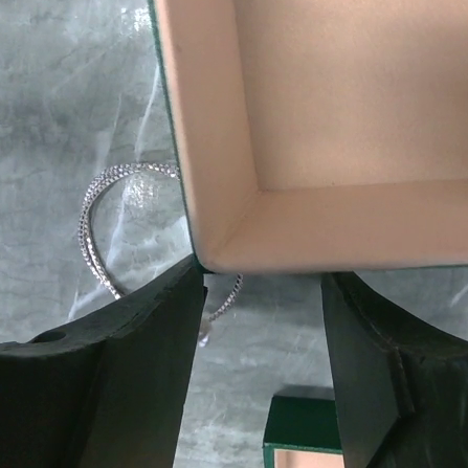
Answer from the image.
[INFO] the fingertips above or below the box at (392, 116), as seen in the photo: Below.
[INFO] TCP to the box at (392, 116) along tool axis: 2.6 cm.
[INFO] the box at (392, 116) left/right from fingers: Right by 4.2 cm.
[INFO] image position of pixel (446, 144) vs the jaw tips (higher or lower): Higher.
